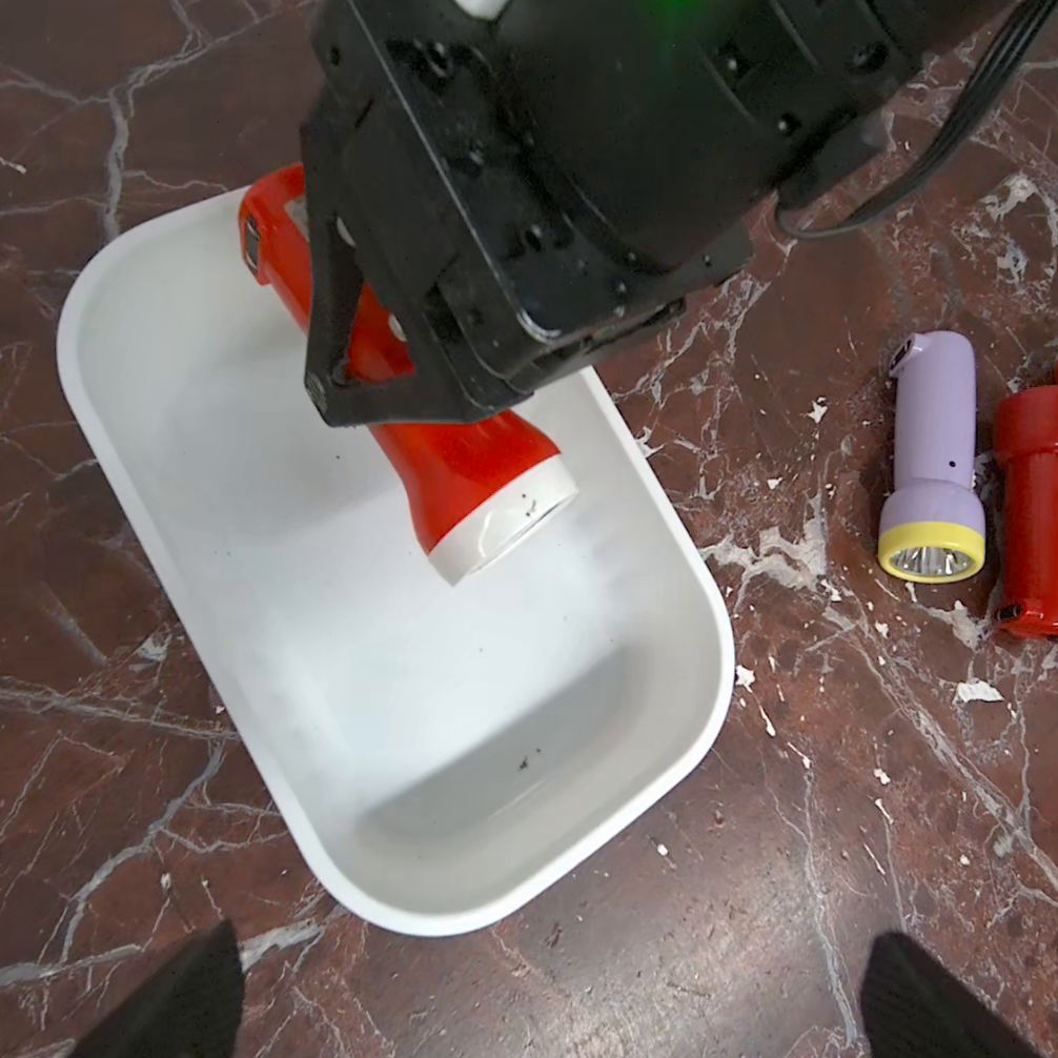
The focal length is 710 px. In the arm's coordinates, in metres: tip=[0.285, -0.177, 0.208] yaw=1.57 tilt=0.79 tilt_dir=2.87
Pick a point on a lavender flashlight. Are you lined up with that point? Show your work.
Lavender flashlight: pixel (930, 522)
Where the gripper would land if lowered straight down: (421, 850)
Offset right in the image ≈ 0.226 m
Offset up in the image ≈ 0.133 m
Image right, in the arm's axes = (cos(yaw), sin(yaw)) = (cos(1.57), sin(1.57)) = (0.001, 1.000)
Image up, in the arm's axes = (-sin(yaw), cos(yaw)) = (-1.000, 0.001)
Move = offset right · image right + offset up · image up = 0.226 · (0.001, 1.000) + 0.133 · (-1.000, 0.001) = (-0.133, 0.226) m
New position = tip + move = (0.285, -0.177) + (-0.133, 0.226) = (0.152, 0.049) m
Length of the move = √((-0.133)² + 0.226²) = 0.262 m
Lined up (within 0.02 m)? 0.262 ≥ 0.02, so no
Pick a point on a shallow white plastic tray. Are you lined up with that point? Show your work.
Shallow white plastic tray: pixel (467, 727)
Where the gripper would land if lowered straight down: (421, 850)
Offset right in the image ≈ 0.017 m
Offset up in the image ≈ 0.044 m
Image right, in the arm's axes = (cos(yaw), sin(yaw)) = (cos(1.57), sin(1.57)) = (0.001, 1.000)
Image up, in the arm's axes = (-sin(yaw), cos(yaw)) = (-1.000, 0.001)
Move = offset right · image right + offset up · image up = 0.017 · (0.001, 1.000) + 0.044 · (-1.000, 0.001) = (-0.044, 0.017) m
New position = tip + move = (0.285, -0.177) + (-0.044, 0.017) = (0.241, -0.160) m
Length of the move = √((-0.044)² + 0.017²) = 0.047 m
Lined up (within 0.02 m)? 0.047 ≥ 0.02, so no
